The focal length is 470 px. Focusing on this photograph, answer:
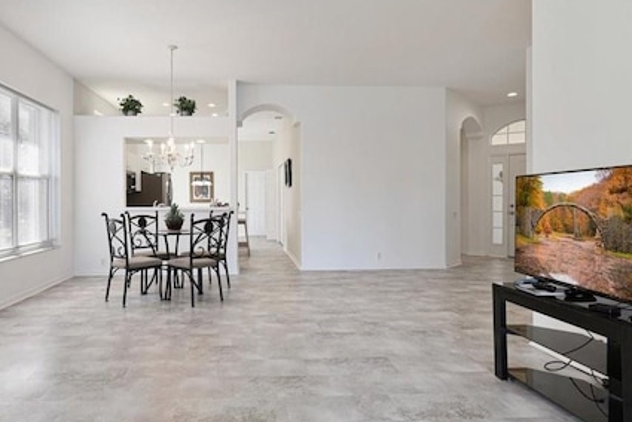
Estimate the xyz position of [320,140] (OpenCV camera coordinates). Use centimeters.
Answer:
(4, -114, 793)

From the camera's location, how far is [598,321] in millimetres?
2165

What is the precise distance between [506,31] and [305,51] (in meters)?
2.24

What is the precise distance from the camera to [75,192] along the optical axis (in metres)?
6.80

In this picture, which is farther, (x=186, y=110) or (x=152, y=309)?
(x=186, y=110)

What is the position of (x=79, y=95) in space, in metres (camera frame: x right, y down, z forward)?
(-3.67, -1.78, 7.12)

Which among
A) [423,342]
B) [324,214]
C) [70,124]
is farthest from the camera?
[324,214]

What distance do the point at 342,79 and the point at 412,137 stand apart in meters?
1.57

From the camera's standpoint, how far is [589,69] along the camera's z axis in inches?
126

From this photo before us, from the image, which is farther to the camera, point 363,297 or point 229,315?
point 363,297

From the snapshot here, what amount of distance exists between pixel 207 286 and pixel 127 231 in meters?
1.37

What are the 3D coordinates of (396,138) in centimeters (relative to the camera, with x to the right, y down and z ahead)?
(128, -116, 812)

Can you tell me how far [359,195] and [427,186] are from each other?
1.14 m

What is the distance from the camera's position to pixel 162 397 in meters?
2.43

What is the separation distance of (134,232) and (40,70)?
230 centimetres

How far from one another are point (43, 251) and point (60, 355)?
3136mm

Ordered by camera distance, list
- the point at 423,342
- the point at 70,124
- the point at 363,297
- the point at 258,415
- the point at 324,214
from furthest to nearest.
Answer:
the point at 324,214 → the point at 70,124 → the point at 363,297 → the point at 423,342 → the point at 258,415

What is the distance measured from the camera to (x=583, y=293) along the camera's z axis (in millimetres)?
2485

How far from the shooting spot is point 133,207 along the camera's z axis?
704cm

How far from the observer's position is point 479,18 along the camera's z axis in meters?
5.28

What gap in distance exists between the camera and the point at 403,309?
4851 mm

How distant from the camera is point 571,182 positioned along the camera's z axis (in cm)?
256

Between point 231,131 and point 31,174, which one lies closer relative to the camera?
point 31,174
